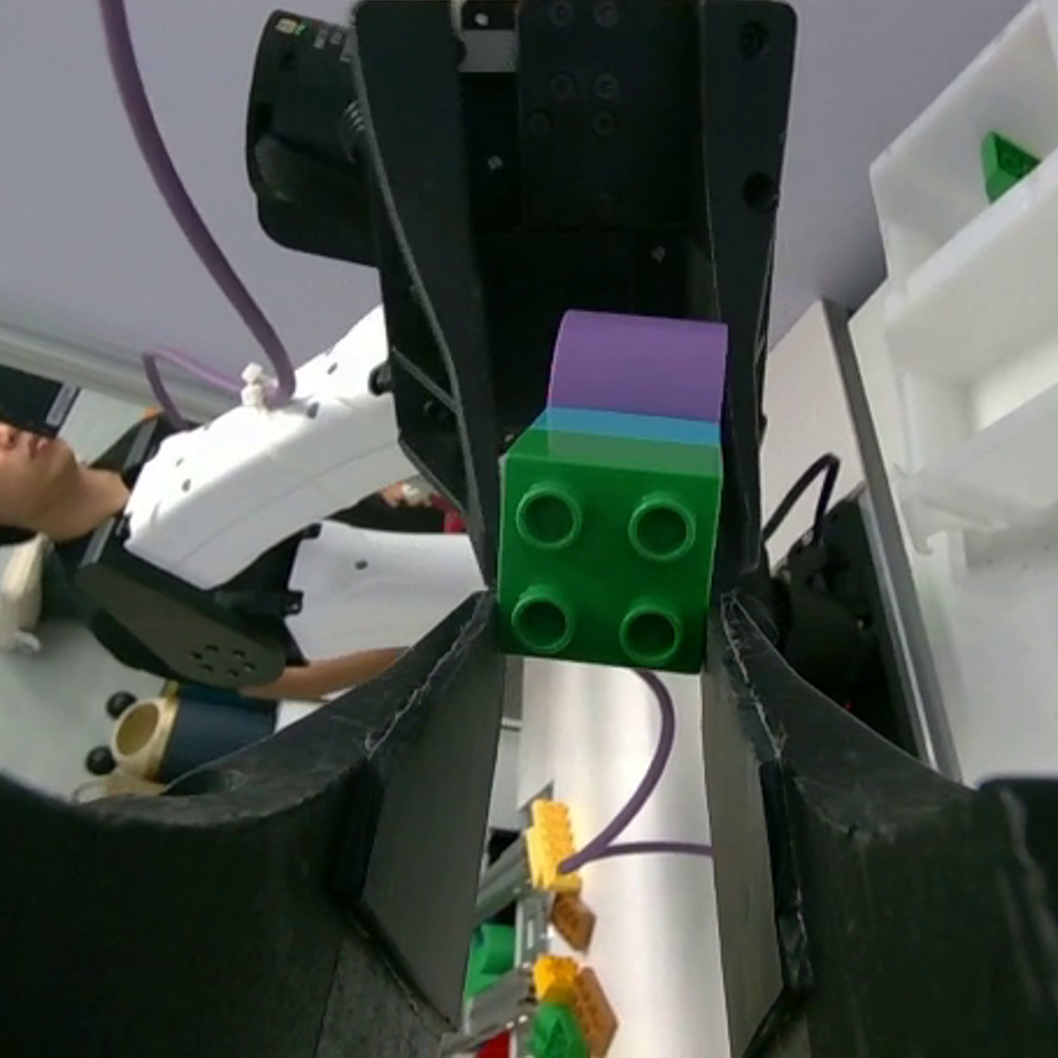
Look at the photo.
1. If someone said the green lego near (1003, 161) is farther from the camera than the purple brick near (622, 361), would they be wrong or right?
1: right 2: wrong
1
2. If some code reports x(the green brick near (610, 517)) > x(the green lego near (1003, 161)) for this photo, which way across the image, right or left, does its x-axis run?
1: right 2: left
2
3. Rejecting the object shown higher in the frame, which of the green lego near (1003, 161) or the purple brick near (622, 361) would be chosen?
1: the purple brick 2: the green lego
1
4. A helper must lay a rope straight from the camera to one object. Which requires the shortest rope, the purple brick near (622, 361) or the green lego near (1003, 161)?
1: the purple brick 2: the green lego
1
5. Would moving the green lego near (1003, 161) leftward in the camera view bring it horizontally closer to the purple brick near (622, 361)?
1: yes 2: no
1
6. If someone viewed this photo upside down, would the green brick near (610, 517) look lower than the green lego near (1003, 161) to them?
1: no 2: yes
1
